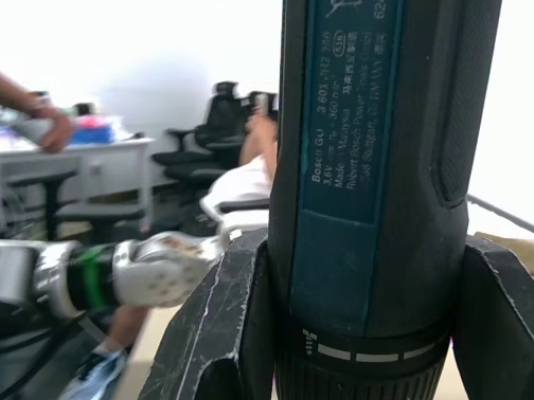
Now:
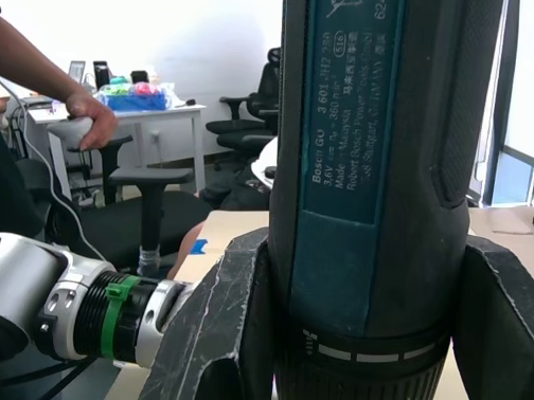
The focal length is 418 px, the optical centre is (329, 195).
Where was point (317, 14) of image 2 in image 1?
on the gripper
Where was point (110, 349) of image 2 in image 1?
moved
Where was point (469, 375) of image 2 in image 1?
on the gripper
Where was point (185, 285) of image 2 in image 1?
hidden
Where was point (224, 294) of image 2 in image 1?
on the gripper
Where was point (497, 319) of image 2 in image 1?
on the gripper
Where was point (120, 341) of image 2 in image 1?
moved
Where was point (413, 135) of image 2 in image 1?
on the gripper
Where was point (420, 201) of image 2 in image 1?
on the gripper
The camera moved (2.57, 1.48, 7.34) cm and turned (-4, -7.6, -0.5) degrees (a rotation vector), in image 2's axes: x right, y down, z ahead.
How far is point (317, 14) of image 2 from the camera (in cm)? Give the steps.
Match in image 1: it moves with the camera, so can't triangulate
Depth: about 6.0 cm
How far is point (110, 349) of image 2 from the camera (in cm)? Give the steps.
Match in image 1: it moved, so can't triangulate
Depth: about 26.0 cm
